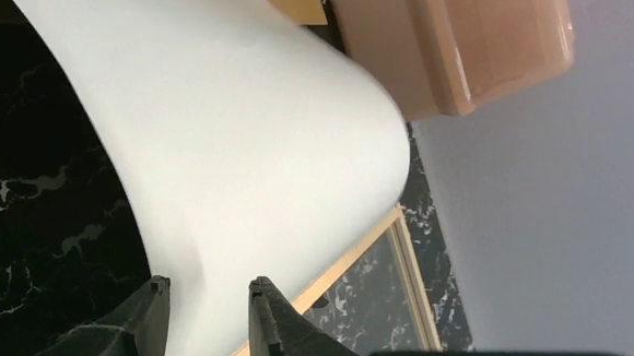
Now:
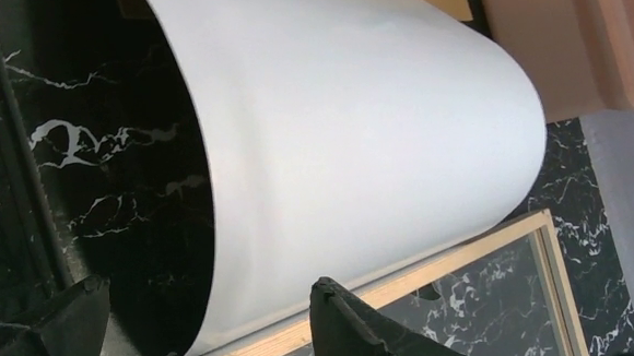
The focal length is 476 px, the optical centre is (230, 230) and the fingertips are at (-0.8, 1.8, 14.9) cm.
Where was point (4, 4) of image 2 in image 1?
out of view
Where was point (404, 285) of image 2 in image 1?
[304, 302]
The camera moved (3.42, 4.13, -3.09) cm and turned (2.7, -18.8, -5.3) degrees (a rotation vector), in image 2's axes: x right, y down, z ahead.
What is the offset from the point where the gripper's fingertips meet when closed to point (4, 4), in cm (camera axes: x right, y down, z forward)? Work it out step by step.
In image 1: out of view, so can't triangulate
Depth ≈ 25.1 cm
Right of the camera ≈ -12.1 cm
Down from the camera ≈ -12.1 cm
Offset = (right, down, depth) - fingertips = (-12.1, -12.1, 25.1) - (-0.8, 1.8, 14.9) = (-11.3, -13.9, 10.2) cm
Between the fingers? no
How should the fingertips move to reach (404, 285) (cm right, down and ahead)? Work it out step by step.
In image 1: (304, 302)
Lens distortion: small
Corrected for the turn = (304, 302) rotated by (-2.7, 18.8, 5.3) degrees = (471, 350)
Disparity in x = 471 - 404 = 67 px
Pixels from centre = 471 - 230 = 241 px
Depth = (focal length * move right - pixels from centre * move ahead) / disparity = (476 * 3.42 - 241 * (-3.09)) / 67 = (1627.92 - (-744.69)) / 67 = 2372.61 / 67 = 35.4 cm
Right of the camera = (x - centre x) * depth / focal length = (404 - 230) * 35.4 / 476 = 12.9 cm
Down from the camera = (y - centre y) * depth / focal length = (285 - 230) * 35.4 / 476 = 4.1 cm
Offset = (right, down, depth) - fingertips = (12.9, 4.1, 35.4) - (-0.8, 1.8, 14.9) = (13.7, 2.3, 20.5) cm
Between the fingers? no
